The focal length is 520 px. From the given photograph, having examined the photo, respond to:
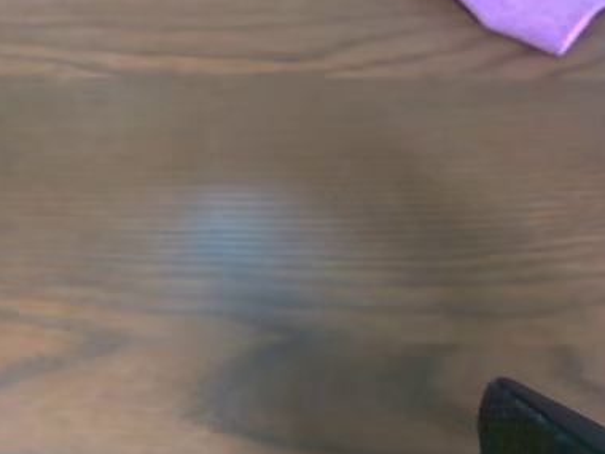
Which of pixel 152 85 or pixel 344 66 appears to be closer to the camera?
pixel 152 85

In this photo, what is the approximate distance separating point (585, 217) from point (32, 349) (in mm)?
304

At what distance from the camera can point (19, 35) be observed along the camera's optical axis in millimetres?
342

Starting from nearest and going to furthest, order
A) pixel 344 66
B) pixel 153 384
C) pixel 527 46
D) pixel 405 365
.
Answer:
pixel 153 384, pixel 405 365, pixel 344 66, pixel 527 46

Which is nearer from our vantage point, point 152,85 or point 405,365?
point 405,365

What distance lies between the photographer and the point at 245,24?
0.37m

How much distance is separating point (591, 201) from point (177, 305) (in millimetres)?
239

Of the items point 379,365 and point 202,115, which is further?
point 202,115

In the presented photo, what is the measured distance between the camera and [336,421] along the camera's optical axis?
23.9cm

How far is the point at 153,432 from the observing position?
0.23 meters

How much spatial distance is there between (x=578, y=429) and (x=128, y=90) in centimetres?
31.4

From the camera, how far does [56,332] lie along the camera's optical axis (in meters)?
0.24

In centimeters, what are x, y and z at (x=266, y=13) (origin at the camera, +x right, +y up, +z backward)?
(-2.7, 15.5, -37.7)

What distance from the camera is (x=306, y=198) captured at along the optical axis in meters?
0.30

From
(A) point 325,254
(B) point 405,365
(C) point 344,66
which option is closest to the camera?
(B) point 405,365

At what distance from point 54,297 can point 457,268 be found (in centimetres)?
21.1

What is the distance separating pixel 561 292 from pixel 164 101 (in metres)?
0.25

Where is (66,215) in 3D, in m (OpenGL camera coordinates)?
(-0.133, 0.006, -0.274)

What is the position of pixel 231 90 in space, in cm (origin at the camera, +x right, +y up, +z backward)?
(-4.7, 8.9, -33.5)

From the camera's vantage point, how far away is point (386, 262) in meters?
0.28

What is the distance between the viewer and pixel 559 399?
258 mm

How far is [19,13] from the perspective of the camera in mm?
353

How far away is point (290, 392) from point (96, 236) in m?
0.13
